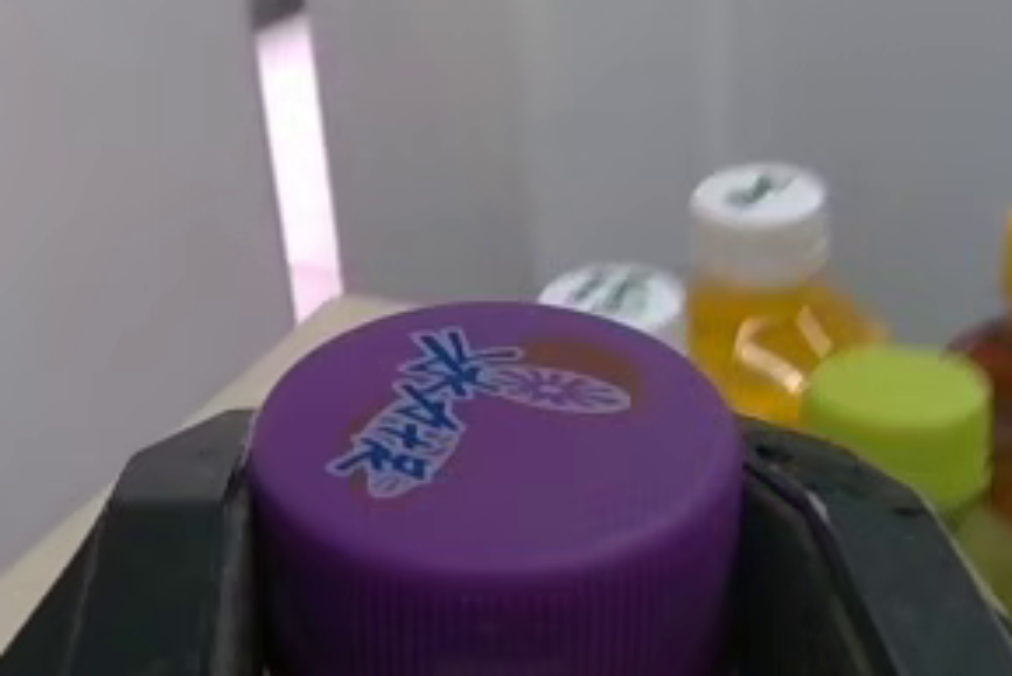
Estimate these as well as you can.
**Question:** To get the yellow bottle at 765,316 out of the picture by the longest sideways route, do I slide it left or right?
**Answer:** Left.

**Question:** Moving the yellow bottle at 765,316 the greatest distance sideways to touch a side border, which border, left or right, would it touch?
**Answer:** Left.

